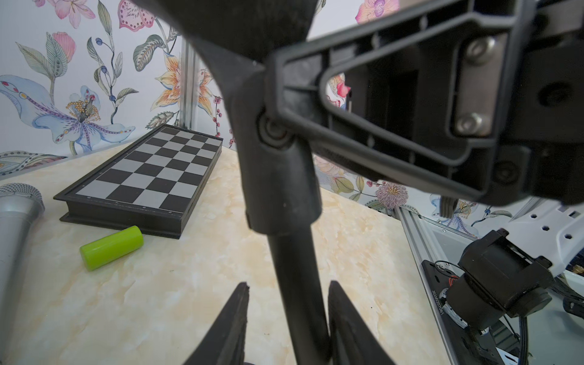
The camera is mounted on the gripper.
[request] Camera-wise, the spot at [62, 342] or the spot at [242, 271], which is closer?
[reply] the spot at [62, 342]
[request] Depth estimate for the spot at [93, 304], please. (in m) Roughly is fine.
[reply] about 0.22 meters
[request] What's the spatial distance between the spot at [62, 342] and the spot at [242, 271]? (in m) Roughly is fine.
[reply] about 0.18 meters
[request] Let me know the depth of the spot at [414, 234]. (in m) Roughly is fine.
[reply] about 0.53 meters
